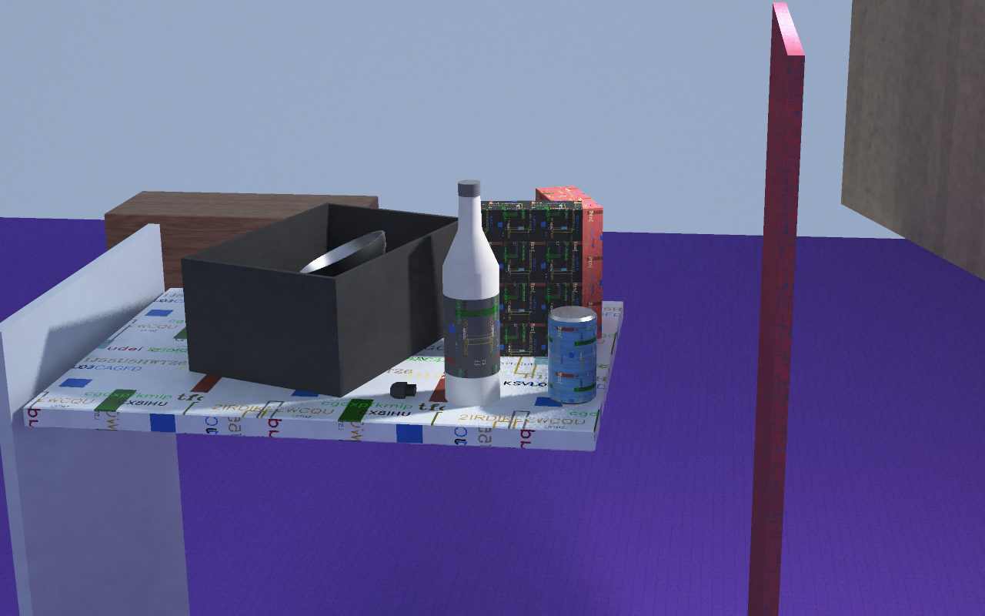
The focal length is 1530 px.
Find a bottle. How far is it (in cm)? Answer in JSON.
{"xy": [471, 308], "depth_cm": 202.8}
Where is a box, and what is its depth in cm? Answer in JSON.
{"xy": [534, 267], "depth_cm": 222.5}
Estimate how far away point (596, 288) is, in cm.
231.7
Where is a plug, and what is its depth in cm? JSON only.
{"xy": [402, 390], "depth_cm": 209.4}
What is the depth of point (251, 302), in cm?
213.4
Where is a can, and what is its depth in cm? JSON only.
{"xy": [572, 354], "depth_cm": 204.6}
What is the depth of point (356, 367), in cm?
213.5
